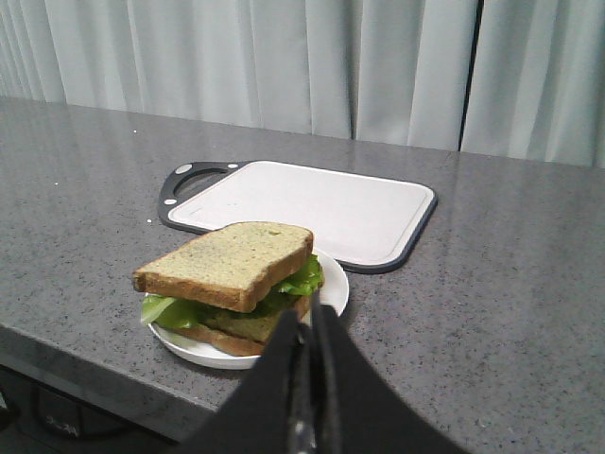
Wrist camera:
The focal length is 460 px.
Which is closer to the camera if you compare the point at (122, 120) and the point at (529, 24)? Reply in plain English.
Pretty sure it's the point at (529, 24).
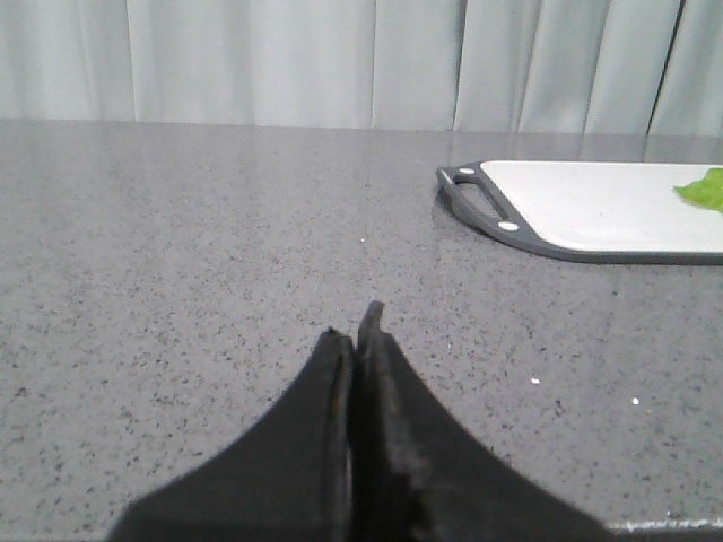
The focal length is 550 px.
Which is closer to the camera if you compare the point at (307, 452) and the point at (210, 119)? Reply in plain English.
Pretty sure it's the point at (307, 452).
